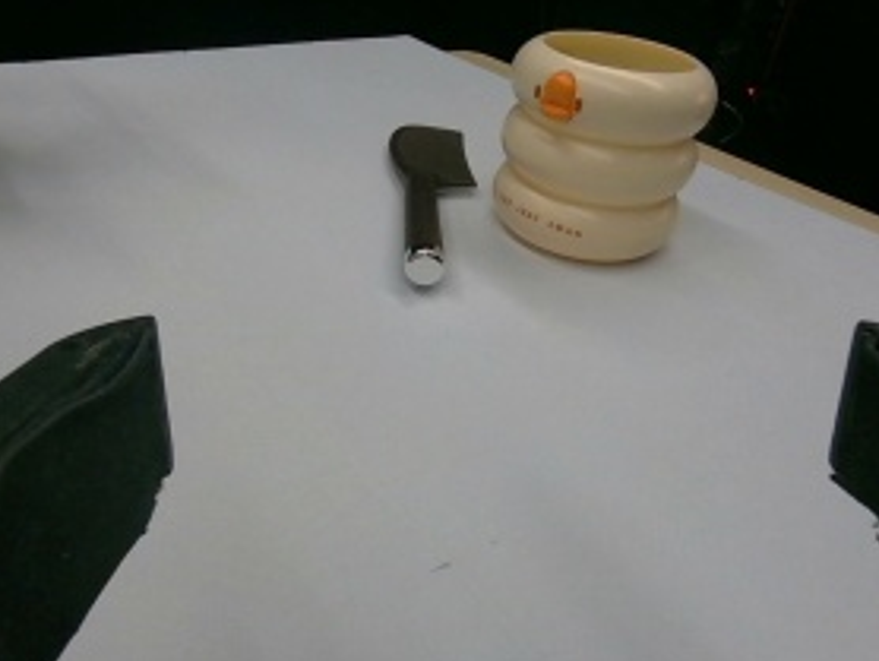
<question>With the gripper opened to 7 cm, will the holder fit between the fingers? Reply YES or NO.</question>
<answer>NO</answer>
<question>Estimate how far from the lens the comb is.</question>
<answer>Somewhere near 37.4 cm.</answer>
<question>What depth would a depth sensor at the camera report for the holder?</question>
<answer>The depth is 31.9 cm.</answer>
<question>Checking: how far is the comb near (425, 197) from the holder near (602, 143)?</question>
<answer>It comes to 10.1 cm.</answer>
